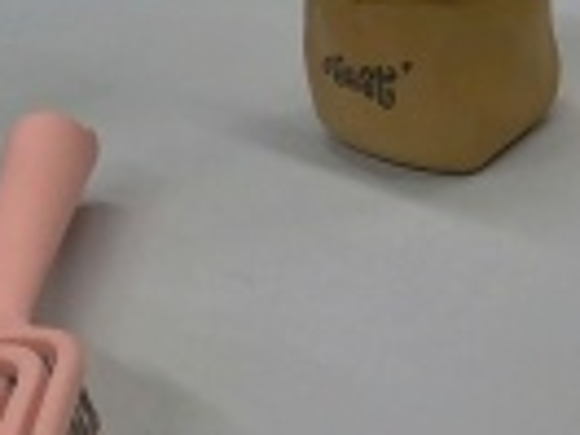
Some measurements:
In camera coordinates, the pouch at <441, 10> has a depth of 0.279 m.
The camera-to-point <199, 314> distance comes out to 0.276 m.
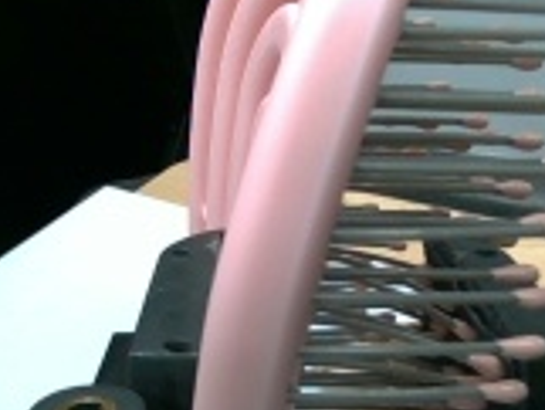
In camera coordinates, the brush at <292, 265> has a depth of 0.061 m.
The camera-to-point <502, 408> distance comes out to 0.079 m.
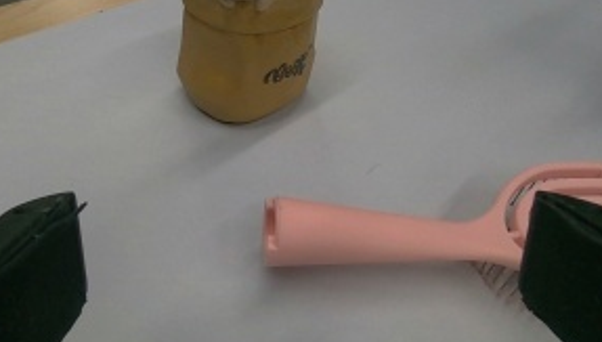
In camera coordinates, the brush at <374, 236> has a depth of 0.196 m.
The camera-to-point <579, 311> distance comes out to 0.079 m.
